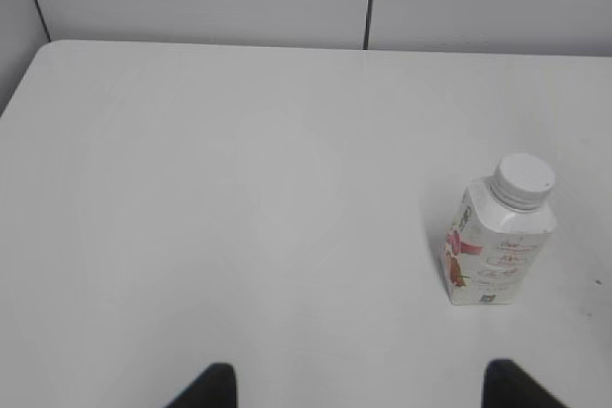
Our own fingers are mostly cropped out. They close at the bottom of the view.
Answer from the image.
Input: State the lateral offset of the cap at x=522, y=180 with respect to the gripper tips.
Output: right: 103 millimetres
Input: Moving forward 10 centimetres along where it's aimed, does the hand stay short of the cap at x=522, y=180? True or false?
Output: true
